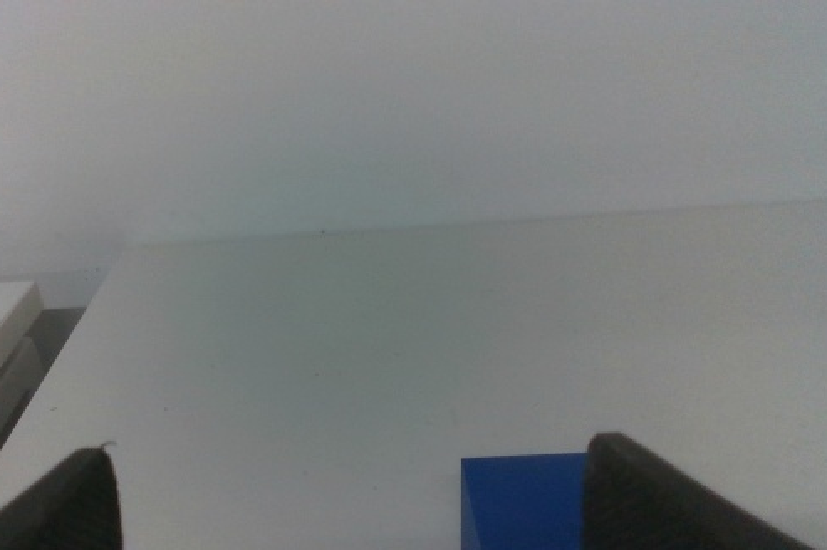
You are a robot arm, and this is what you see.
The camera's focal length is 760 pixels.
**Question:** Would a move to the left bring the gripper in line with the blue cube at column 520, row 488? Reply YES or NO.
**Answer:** NO

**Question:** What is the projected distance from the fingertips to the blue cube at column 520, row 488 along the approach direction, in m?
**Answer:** 0.14

